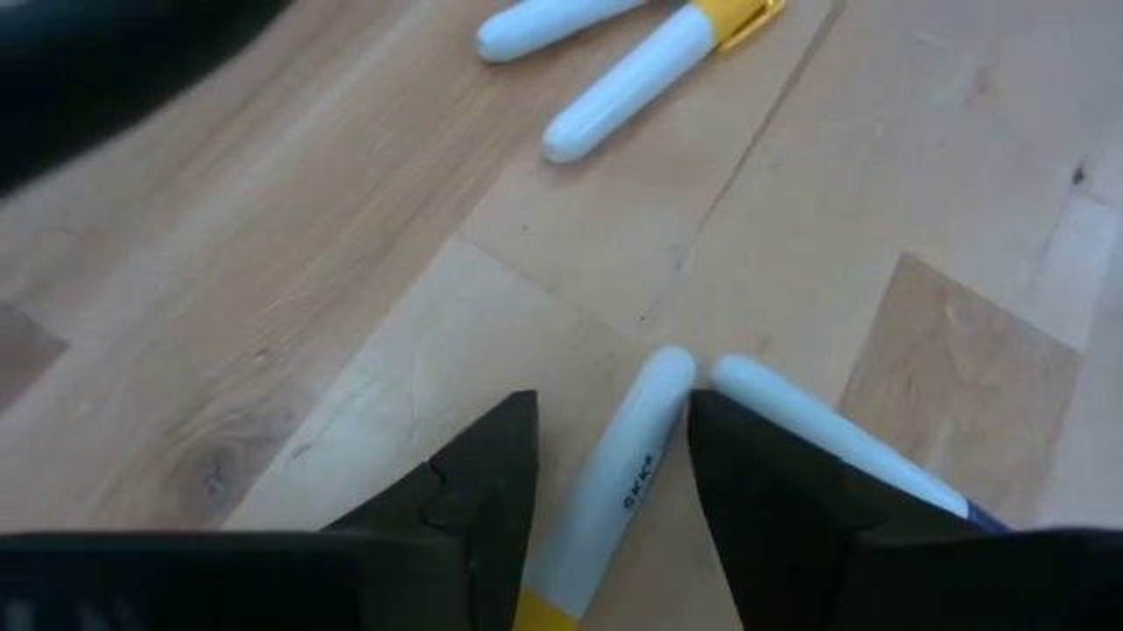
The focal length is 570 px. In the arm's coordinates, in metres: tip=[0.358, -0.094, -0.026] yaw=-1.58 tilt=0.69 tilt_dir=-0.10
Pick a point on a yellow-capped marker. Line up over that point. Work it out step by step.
Yellow-capped marker: pixel (618, 477)
Where the gripper would land: (617, 419)
Gap right in the picture ≈ -0.003 m
Gap up in the picture ≈ -0.012 m
Picture right, in the arm's axes = (cos(yaw), sin(yaw)) = (cos(-1.58), sin(-1.58)) = (-0.009, -1.000)
Picture up, in the arm's axes = (-sin(yaw), cos(yaw)) = (1.000, -0.009)
Move = gap right * picture right + gap up * picture up = -0.003 * (-0.009, -1.000) + (-0.012) * (1.000, -0.009) = (-0.012, 0.003) m
New position = tip + move = (0.358, -0.094) + (-0.012, 0.003) = (0.346, -0.091) m
Distance to move = sqrt((-0.012)^2 + 0.003^2) = 0.012 m
Lined up before the move (within 0.02 m)? 0.012 < 0.02, so yes
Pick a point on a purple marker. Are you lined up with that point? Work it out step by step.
Purple marker: pixel (825, 435)
Where the gripper would land: (617, 419)
Gap right in the picture ≈ 0.028 m
Gap up in the picture ≈ -0.007 m
Picture right, in the arm's axes = (cos(yaw), sin(yaw)) = (cos(-1.58), sin(-1.58)) = (-0.009, -1.000)
Picture up, in the arm's axes = (-sin(yaw), cos(yaw)) = (1.000, -0.009)
Move = gap right * picture right + gap up * picture up = 0.028 * (-0.009, -1.000) + (-0.007) * (1.000, -0.009) = (-0.007, -0.028) m
New position = tip + move = (0.358, -0.094) + (-0.007, -0.028) = (0.351, -0.122) m
Distance to move = sqrt((-0.007)^2 + (-0.028)^2) = 0.029 m
Lined up (within 0.02 m)? 0.029 >= 0.02, so no
